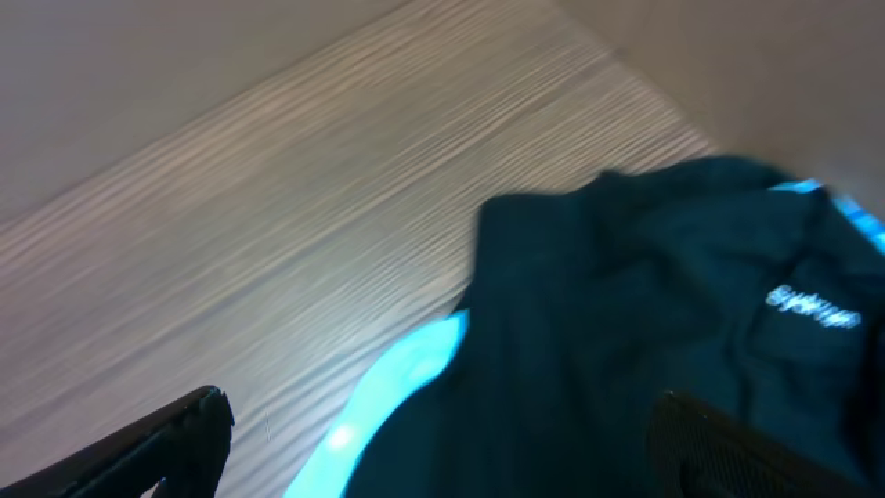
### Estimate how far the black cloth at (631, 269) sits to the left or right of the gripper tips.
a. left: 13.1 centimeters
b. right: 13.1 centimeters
b.

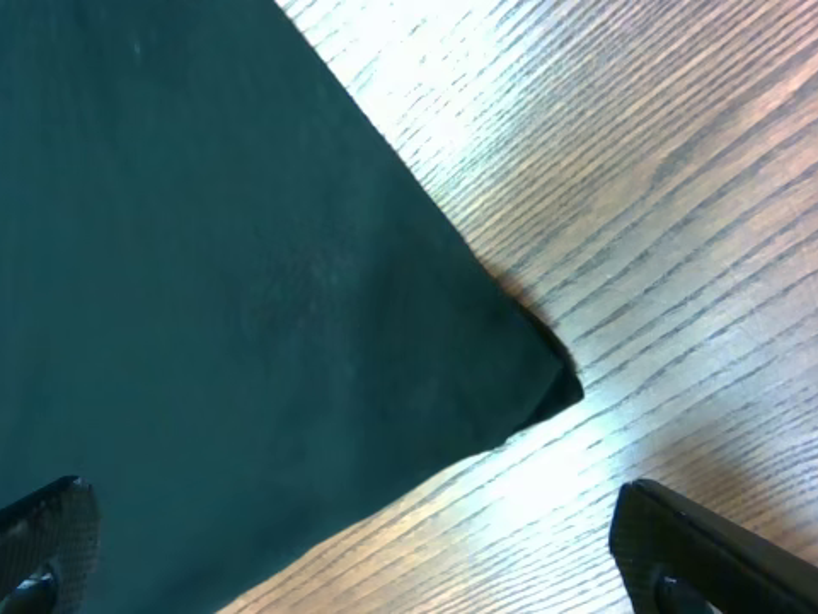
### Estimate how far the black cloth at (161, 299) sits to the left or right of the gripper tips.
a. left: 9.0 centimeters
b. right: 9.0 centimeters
a.

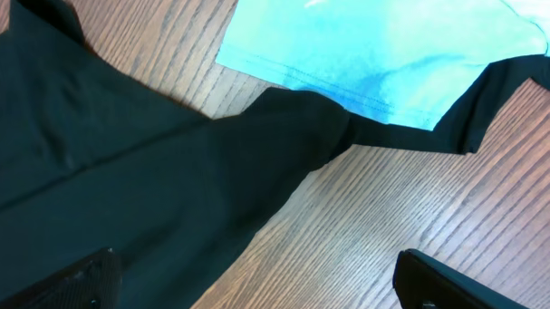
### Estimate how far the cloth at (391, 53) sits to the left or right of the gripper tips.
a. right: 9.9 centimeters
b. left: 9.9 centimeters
a.

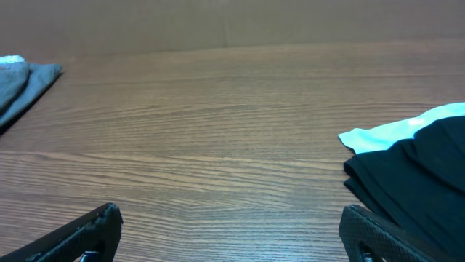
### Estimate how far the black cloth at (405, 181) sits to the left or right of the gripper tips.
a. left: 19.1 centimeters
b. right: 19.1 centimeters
b.

